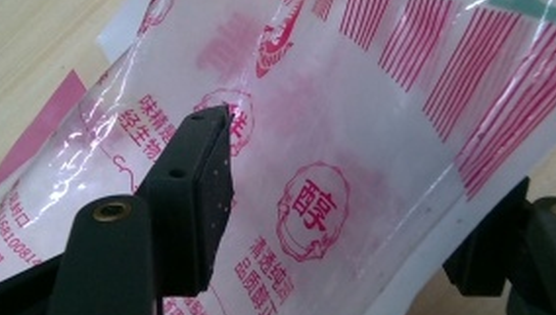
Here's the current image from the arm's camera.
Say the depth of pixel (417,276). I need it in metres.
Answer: 0.074 m.
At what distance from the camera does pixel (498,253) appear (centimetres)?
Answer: 8.0 cm.
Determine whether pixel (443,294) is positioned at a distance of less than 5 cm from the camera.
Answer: Nope.
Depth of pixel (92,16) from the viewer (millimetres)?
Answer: 204 mm.
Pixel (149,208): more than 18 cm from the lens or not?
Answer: Nope.
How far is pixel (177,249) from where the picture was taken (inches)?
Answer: 3.2 in.
